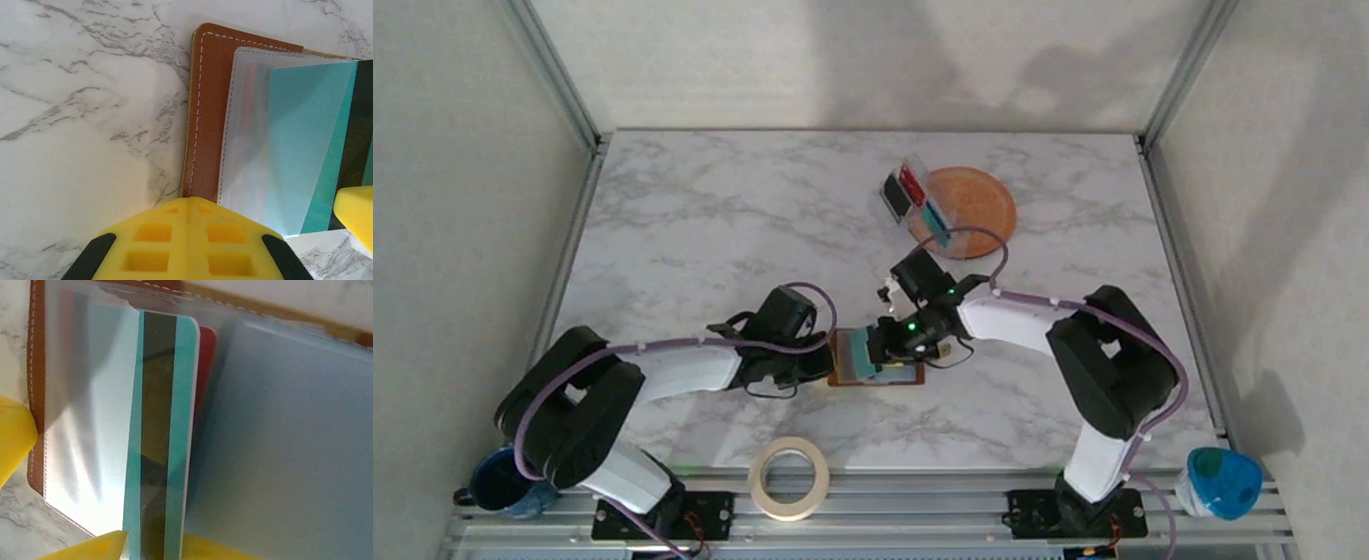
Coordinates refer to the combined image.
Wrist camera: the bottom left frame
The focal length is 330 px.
Projected onto the approach axis, the distance from the fingertips to the teal credit card at pixel [158, 426] comes to 0.6 cm.
The vertical component of the teal credit card at pixel [158, 426]'s offset from the gripper axis, in the wrist image, is 3.5 cm up.
